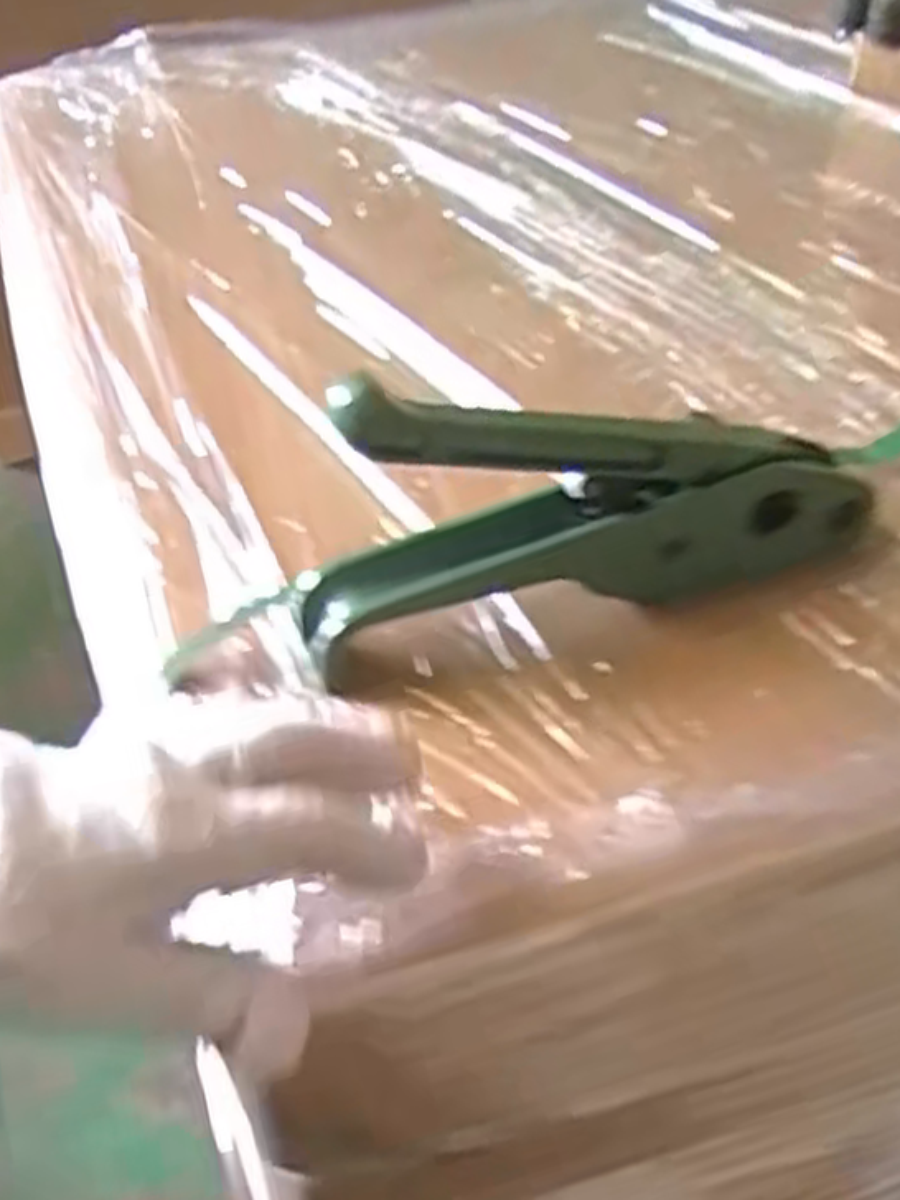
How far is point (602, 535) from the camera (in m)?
0.487
